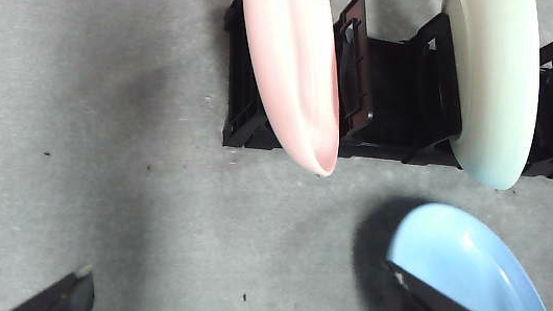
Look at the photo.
Counting only the direction the gripper points, the pink plate @ (x=279, y=69) is ahead of the jaw tips by 0.158 metres.
For a straight-on approach to the pink plate @ (x=279, y=69), shift the end effector 0.022 metres to the right and 0.029 metres up.
